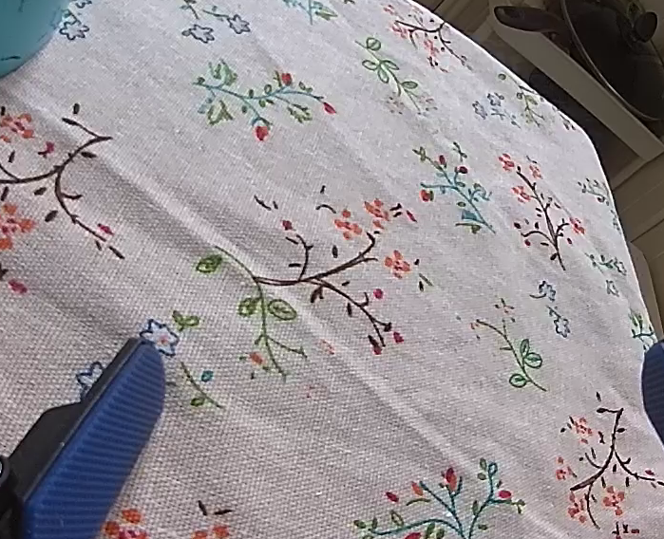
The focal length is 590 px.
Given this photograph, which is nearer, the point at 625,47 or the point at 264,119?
the point at 264,119

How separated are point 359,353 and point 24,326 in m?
0.083

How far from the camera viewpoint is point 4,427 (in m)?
0.095

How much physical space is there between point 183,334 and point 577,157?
0.794ft

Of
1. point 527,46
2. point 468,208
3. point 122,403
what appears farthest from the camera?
point 527,46

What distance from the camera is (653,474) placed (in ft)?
0.628

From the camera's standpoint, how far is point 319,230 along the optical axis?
16.6 cm

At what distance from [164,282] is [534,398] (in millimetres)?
120

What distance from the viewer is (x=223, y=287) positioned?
14.0 centimetres

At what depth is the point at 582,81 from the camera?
671 mm

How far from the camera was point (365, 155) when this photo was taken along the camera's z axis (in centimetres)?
19.3

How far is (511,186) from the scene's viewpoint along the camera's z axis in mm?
234

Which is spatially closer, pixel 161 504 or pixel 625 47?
pixel 161 504

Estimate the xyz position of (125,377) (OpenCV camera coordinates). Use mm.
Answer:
(-38, 21, 103)

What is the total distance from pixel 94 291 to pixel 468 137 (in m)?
0.169

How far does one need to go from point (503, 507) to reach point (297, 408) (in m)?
0.066

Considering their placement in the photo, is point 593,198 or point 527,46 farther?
point 527,46

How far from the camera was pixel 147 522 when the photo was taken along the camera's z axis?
102 millimetres

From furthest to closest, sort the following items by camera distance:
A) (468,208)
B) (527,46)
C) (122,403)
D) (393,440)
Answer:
(527,46), (468,208), (393,440), (122,403)

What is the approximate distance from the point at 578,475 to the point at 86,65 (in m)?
0.195

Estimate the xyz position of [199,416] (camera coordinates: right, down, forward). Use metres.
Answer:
(-0.028, 0.031, 0.120)

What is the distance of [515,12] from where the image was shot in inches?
25.51

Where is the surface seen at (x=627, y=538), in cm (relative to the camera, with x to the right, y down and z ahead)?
(9.6, 9.6, 16.6)
